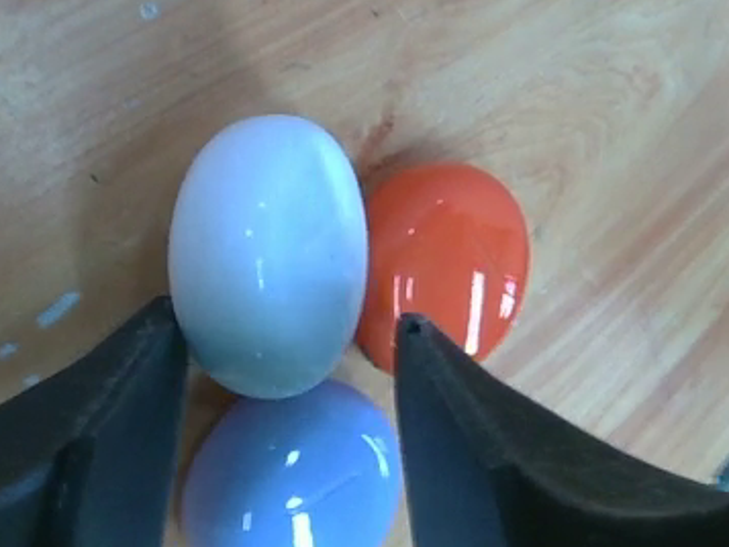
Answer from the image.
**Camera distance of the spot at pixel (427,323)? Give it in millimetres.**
133 mm.

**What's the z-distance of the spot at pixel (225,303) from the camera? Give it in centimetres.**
12.1 cm.

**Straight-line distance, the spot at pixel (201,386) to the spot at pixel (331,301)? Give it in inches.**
1.7 in.

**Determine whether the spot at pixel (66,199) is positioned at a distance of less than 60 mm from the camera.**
No.

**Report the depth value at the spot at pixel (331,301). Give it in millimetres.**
128 mm.

